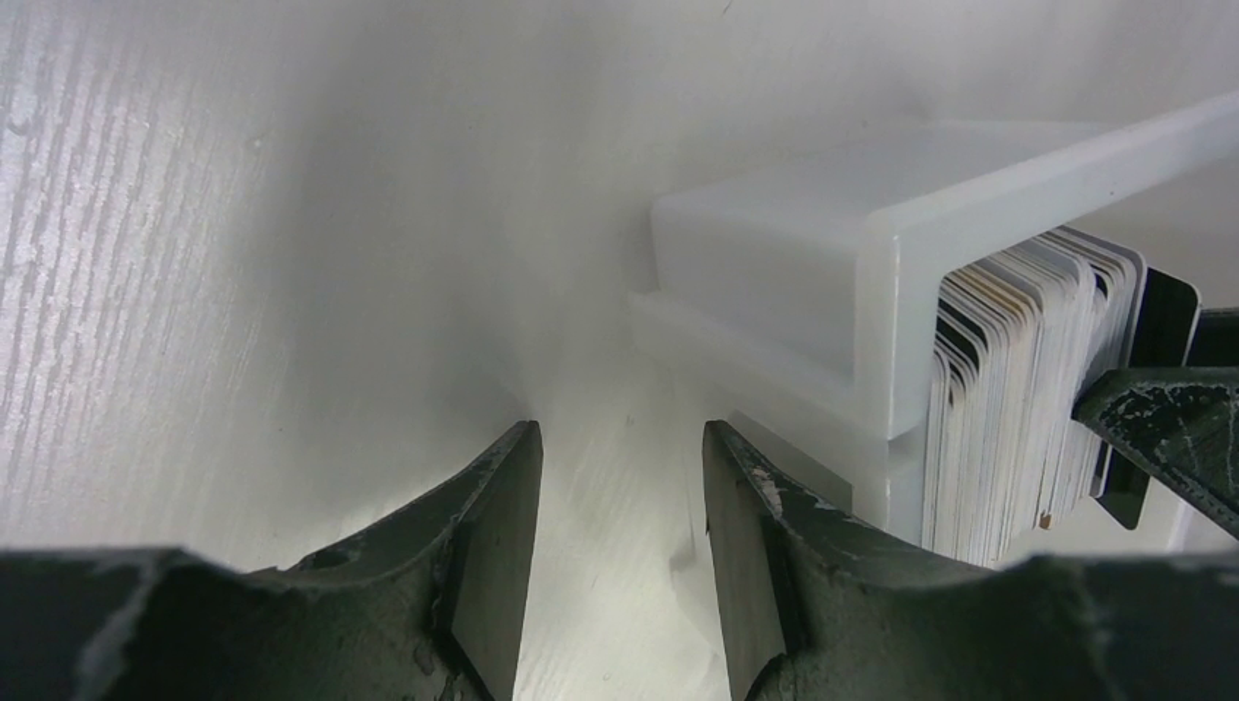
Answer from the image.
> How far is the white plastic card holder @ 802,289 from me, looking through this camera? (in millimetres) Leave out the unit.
97
